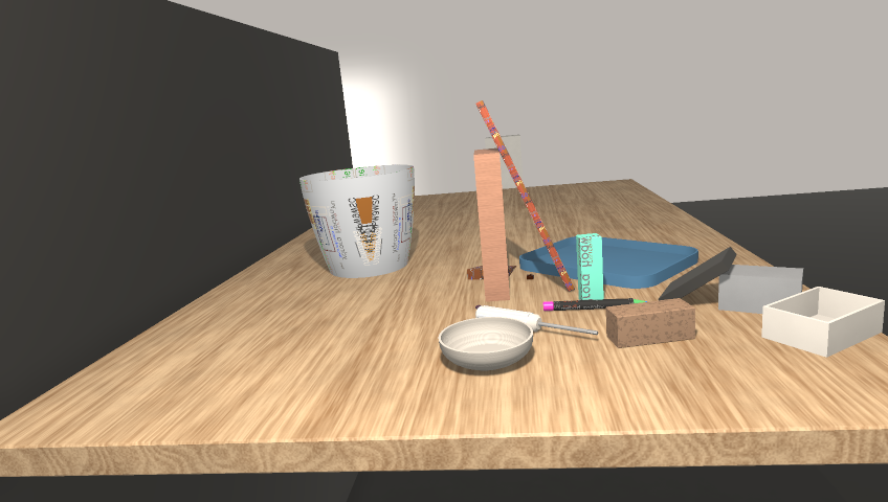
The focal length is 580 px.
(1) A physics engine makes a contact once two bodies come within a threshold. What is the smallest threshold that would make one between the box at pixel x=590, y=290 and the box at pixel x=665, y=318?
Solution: roughly 9.7 centimetres
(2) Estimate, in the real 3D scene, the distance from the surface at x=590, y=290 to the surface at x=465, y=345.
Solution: roughly 18.2 centimetres
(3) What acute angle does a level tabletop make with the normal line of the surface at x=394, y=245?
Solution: roughly 13 degrees
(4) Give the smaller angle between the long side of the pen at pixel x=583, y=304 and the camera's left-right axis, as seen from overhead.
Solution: roughly 8 degrees
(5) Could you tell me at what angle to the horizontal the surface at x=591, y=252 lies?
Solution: roughly 90 degrees
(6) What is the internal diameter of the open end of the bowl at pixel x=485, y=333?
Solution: roughly 8.5 centimetres
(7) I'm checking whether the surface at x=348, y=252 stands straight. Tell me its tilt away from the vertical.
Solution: roughly 13 degrees
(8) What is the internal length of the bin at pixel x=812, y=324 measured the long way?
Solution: roughly 8.0 centimetres
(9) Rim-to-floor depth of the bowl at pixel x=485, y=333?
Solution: roughly 2.3 centimetres
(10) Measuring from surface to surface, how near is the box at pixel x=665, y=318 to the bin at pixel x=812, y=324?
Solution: roughly 5.9 centimetres
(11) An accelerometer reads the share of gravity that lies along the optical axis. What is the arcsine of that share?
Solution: roughly 14 degrees
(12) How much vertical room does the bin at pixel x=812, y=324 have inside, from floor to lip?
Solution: roughly 2.8 centimetres
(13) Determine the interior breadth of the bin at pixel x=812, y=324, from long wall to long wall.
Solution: roughly 5.3 centimetres
